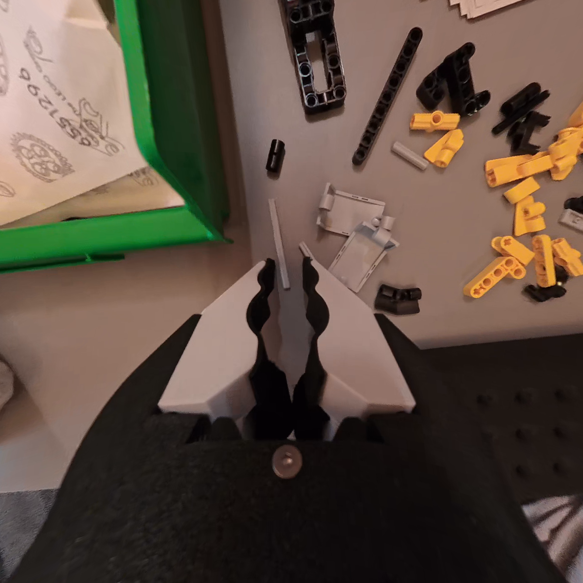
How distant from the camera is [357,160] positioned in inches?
5.52

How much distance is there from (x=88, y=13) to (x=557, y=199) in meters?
0.226

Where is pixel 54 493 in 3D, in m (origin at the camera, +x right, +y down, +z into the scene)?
(-0.947, 0.806, 0.976)

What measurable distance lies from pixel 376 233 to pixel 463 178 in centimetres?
6.8

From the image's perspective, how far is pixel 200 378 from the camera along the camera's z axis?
2.78 inches

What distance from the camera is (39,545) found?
43mm

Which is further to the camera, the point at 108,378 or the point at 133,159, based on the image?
the point at 108,378

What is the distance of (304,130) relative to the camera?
0.477 feet

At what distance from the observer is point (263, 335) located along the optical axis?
16.4 centimetres

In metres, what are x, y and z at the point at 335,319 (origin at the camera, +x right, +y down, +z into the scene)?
(0.017, 0.011, 0.093)

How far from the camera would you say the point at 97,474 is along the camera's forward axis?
5.1 centimetres

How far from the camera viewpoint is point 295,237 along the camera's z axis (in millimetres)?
154

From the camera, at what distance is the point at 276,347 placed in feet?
0.540

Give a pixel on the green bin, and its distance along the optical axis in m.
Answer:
[176,132], 0.066 m

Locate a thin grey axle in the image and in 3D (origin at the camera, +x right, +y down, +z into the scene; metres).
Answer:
(278, 241), at (-0.008, -0.031, 0.153)

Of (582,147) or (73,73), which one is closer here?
(73,73)

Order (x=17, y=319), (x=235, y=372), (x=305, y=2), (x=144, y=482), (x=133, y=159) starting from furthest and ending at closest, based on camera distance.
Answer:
1. (x=17, y=319)
2. (x=305, y=2)
3. (x=133, y=159)
4. (x=235, y=372)
5. (x=144, y=482)

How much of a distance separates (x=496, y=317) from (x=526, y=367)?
0.104ft

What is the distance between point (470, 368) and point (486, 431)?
0.039m
